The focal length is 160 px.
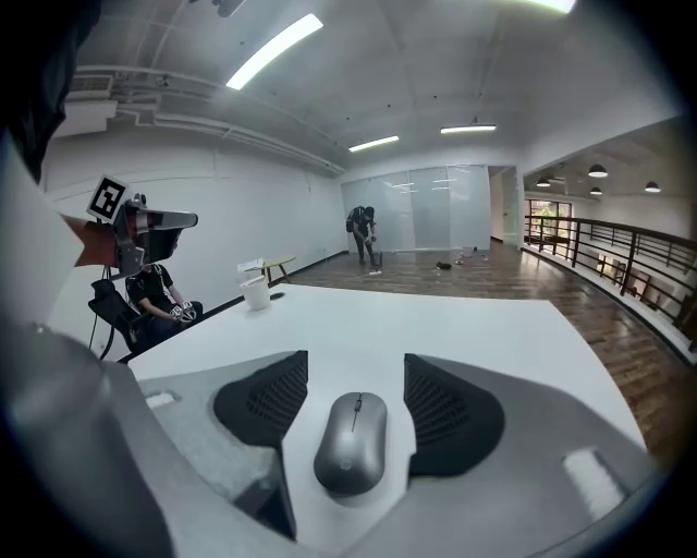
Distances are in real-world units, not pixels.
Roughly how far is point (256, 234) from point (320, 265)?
1.69m

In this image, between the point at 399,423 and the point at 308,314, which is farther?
the point at 308,314

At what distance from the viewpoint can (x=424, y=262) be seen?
3168 millimetres

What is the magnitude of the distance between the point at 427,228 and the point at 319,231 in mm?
2733

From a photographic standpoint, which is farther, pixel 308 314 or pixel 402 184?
pixel 402 184

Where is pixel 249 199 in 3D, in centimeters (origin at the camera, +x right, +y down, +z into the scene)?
(-178.2, -131.4, 234.0)

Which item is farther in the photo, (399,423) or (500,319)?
(500,319)

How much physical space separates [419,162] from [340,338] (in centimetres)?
460.6

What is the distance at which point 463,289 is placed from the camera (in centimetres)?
182.9

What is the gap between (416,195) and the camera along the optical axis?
12.354ft

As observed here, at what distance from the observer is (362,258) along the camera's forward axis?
3.79m

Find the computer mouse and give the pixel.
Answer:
(351,443)

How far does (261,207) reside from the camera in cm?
255.6

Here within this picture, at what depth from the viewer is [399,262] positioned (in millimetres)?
3388

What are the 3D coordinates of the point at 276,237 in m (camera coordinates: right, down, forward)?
(-1.516, -0.781, 2.895)

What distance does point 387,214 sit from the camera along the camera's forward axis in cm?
421.1

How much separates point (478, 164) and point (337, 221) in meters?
3.95

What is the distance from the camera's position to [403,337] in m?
0.26
